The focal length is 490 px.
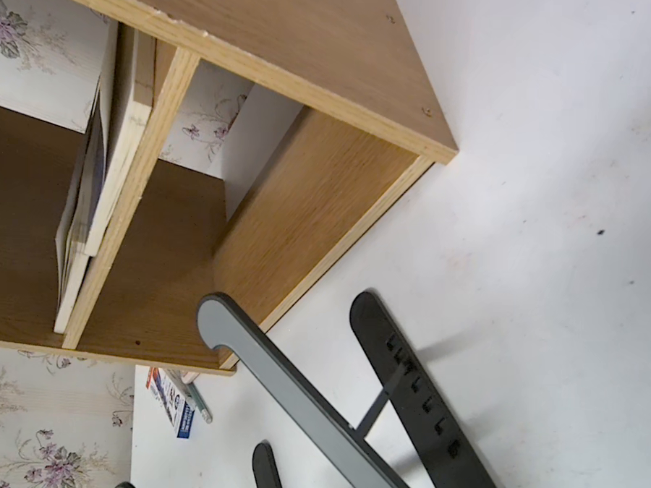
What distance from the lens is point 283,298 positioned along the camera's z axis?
397mm

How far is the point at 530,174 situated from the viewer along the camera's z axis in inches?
10.38

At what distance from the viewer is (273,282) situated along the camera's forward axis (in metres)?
0.42

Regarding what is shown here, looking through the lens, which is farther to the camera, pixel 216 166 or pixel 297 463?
pixel 216 166

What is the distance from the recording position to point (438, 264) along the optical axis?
0.976 feet

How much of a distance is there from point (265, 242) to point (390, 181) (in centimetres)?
16.1

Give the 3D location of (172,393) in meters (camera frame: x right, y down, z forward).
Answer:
(-0.199, 0.182, 0.598)

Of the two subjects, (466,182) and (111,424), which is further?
(111,424)

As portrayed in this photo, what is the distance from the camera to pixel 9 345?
37.9 centimetres

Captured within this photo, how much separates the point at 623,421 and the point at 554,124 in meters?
0.13

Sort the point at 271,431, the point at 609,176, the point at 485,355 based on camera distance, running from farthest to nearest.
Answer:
1. the point at 271,431
2. the point at 485,355
3. the point at 609,176

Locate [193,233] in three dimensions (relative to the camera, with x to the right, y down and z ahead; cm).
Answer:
(-15.7, -1.0, 55.9)

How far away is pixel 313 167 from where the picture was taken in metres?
0.40

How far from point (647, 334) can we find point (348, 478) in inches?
5.13

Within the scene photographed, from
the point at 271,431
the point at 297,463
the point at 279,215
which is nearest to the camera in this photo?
the point at 297,463

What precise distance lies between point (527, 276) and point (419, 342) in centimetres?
7.2

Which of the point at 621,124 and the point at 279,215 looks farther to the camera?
the point at 279,215

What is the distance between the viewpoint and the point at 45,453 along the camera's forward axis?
2.403ft

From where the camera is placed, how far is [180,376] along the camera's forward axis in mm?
600

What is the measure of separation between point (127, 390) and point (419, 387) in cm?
75.4

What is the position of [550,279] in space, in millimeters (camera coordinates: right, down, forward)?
(103, 17, 242)

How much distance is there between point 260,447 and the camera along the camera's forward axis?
400 mm

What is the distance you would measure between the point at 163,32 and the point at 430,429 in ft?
0.75
